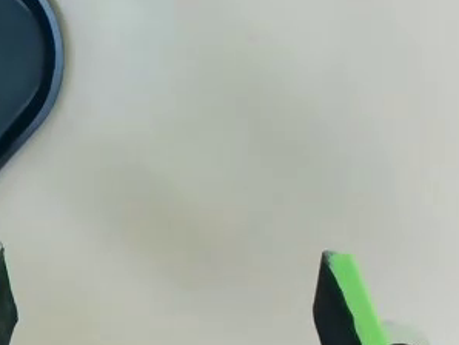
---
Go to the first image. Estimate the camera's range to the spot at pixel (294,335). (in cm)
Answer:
about 35.3 centimeters
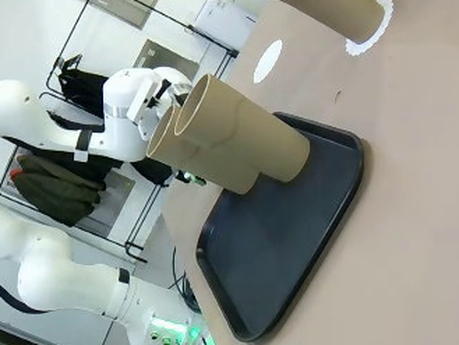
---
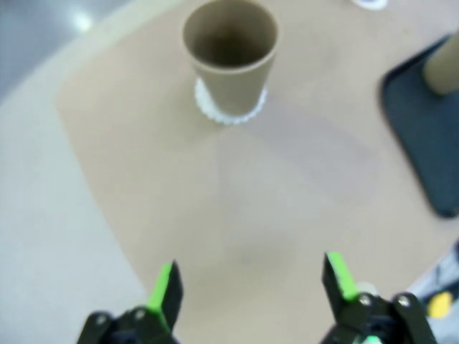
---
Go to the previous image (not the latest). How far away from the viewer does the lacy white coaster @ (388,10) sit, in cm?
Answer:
about 62.5 centimeters
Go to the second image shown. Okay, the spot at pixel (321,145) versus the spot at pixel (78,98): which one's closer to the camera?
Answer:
the spot at pixel (321,145)
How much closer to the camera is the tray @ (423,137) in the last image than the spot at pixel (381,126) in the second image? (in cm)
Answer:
19.3 centimeters
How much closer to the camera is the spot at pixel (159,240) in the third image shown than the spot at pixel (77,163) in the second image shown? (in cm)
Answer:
374.4 centimeters
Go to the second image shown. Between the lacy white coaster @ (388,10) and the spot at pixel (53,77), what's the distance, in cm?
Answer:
about 384.3 centimeters
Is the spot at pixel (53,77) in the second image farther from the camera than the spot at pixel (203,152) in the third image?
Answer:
yes
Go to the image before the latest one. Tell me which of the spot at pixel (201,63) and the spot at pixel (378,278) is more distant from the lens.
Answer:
the spot at pixel (201,63)
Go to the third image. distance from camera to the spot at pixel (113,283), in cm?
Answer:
about 38.3 centimeters
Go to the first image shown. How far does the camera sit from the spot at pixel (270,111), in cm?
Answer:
about 32.0 centimeters
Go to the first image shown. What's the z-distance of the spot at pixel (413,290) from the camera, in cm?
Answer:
about 35.5 centimeters
